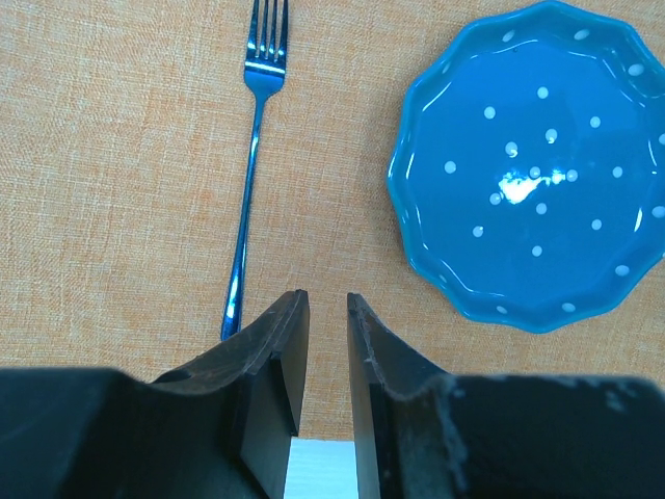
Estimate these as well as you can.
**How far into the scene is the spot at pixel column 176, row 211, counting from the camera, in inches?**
roughly 9.6 in

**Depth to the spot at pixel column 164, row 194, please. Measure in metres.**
roughly 0.242 m

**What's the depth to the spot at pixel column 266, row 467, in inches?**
roughly 3.2 in

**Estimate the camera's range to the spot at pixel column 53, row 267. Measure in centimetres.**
roughly 23.8 cm

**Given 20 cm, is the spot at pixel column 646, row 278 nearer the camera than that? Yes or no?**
no

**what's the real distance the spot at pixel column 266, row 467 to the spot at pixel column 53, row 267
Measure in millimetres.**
roughly 222 mm

